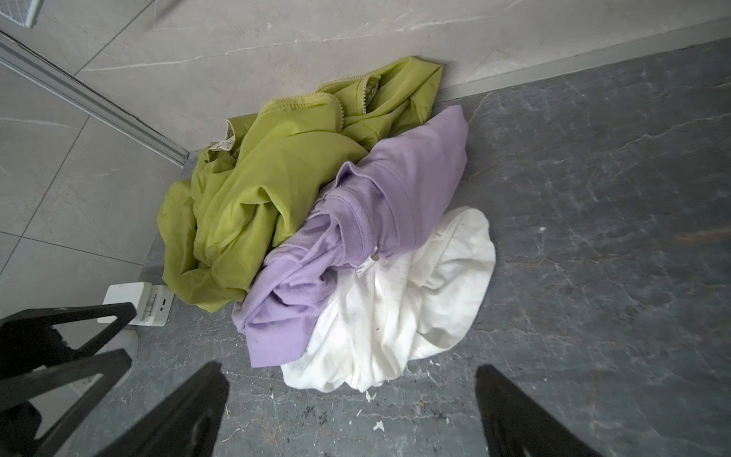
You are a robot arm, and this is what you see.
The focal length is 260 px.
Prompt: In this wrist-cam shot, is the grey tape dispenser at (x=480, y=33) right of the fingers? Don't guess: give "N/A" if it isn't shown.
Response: N/A

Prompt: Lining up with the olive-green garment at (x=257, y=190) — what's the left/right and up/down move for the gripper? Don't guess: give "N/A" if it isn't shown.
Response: Left: 7.4 centimetres and up: 1.8 centimetres.

